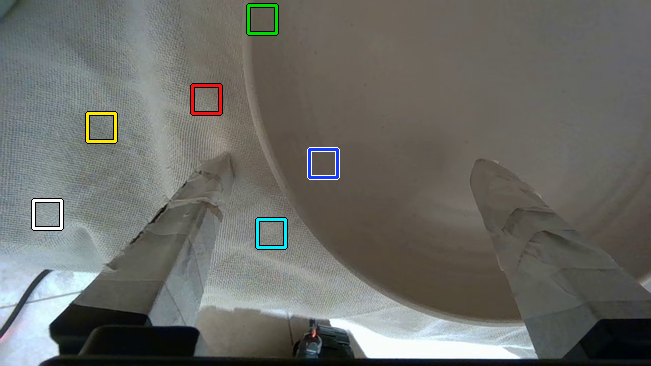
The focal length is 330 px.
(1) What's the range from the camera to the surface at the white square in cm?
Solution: Around 12.1 cm
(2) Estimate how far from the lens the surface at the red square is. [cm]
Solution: Around 11.9 cm
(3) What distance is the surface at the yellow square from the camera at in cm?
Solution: Around 11.8 cm
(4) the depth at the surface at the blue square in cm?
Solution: Around 12.1 cm
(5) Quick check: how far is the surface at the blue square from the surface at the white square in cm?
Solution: Around 10.4 cm
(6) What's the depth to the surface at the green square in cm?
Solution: Around 11.3 cm
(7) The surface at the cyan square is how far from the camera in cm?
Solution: Around 13.3 cm
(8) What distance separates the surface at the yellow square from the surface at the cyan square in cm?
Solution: Around 7.3 cm
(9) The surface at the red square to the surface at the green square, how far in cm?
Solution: Around 3.4 cm
